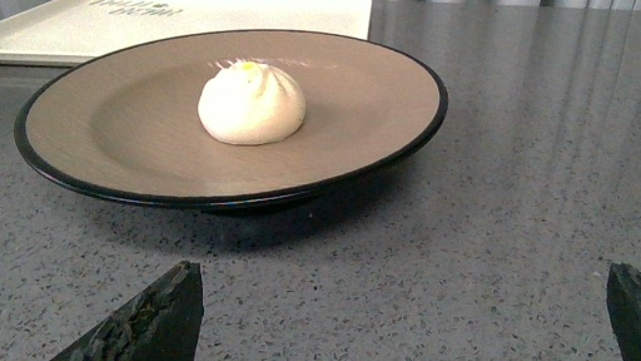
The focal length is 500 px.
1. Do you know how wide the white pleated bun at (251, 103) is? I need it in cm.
Approx. 5.7 centimetres.
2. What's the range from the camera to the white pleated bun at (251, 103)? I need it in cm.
Approx. 25.8 centimetres.
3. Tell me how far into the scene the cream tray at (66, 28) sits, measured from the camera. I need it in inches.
Approx. 21.7 inches.
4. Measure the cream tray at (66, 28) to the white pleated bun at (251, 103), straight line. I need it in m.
Approx. 0.415 metres.
